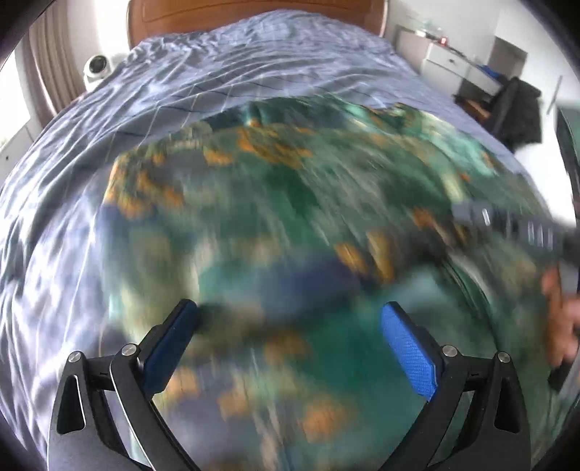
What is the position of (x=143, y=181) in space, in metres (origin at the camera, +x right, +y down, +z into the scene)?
(-0.110, -0.045, 0.140)

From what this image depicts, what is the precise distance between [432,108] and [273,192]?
1.836ft

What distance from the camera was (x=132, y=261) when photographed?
11.4cm

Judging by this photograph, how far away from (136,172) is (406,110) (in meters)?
0.386

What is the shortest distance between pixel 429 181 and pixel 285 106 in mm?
179

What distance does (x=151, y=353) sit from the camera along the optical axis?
2.56 inches

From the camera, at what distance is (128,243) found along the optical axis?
0.387ft

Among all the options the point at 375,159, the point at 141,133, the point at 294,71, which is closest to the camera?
the point at 375,159

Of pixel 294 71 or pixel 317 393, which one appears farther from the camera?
pixel 294 71

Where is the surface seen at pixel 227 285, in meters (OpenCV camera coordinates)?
(-0.033, 0.024, 0.119)

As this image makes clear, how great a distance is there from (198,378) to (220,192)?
0.113 meters

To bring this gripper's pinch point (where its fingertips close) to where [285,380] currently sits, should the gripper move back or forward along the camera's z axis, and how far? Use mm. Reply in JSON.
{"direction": "back", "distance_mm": 31}

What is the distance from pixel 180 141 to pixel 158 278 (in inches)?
5.54

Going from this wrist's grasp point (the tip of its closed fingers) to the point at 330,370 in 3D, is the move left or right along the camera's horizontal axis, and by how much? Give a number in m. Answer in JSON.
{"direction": "right", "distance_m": 0.022}

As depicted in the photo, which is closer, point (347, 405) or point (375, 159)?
point (347, 405)

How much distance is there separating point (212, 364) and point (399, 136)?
11.79 inches

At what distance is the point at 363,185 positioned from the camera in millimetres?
162

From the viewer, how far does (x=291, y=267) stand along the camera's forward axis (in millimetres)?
126

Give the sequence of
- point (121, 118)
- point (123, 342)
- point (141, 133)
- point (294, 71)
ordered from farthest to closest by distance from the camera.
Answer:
point (294, 71)
point (121, 118)
point (141, 133)
point (123, 342)

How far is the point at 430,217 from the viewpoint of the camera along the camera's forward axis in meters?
0.159

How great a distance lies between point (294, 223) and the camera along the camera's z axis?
138 mm

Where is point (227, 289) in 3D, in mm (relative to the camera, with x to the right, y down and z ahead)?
(-33, 26, 118)

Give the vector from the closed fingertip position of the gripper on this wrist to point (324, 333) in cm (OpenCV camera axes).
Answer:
(1.9, 1.5, -1.5)

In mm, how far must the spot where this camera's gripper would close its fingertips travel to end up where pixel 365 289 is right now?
48

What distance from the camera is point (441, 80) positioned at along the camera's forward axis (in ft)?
3.387

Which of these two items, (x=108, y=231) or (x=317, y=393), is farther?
(x=108, y=231)

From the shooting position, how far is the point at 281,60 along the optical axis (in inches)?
21.24
